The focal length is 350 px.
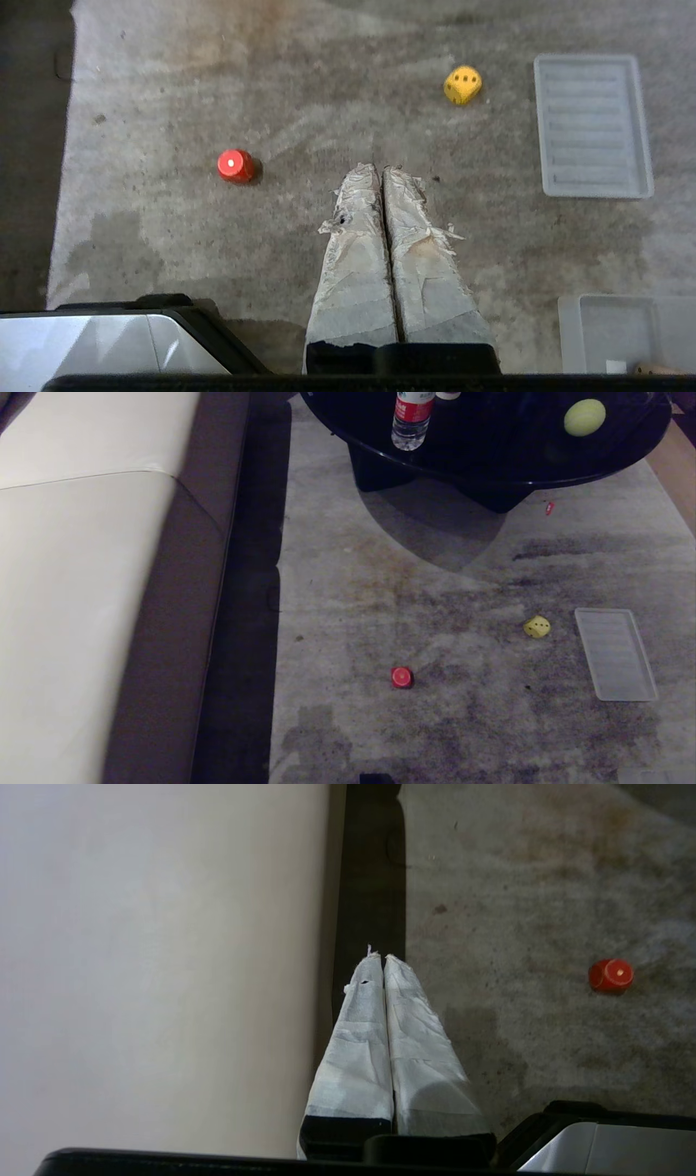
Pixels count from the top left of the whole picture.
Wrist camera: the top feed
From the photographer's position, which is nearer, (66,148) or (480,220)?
(480,220)

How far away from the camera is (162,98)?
2.340ft

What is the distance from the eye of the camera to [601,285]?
59.5cm

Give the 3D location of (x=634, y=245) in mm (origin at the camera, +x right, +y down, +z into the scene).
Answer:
(495, 79, 603)

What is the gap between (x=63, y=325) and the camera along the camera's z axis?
387 mm

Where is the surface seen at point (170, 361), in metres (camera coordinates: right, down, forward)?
(-0.190, 0.171, 0.375)

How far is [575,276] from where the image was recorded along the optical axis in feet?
1.966

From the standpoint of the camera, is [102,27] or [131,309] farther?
[102,27]

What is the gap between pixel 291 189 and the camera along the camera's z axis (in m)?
0.660

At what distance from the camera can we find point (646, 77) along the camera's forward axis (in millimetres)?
657

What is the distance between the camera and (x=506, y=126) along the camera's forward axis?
0.653 meters

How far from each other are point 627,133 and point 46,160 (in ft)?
3.681

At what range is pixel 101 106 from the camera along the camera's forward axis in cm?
72.0

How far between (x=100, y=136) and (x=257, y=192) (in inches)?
13.83

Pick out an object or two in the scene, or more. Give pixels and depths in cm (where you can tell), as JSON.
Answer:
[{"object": "clear box", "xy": [615, 331]}, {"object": "red die", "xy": [236, 166], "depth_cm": 62.1}, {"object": "yellow die", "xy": [463, 84], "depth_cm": 62.1}, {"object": "lid", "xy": [593, 125], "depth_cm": 64.3}]

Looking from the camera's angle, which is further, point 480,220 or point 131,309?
point 480,220

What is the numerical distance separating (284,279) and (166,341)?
26.6 cm

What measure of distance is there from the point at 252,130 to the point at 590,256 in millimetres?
653
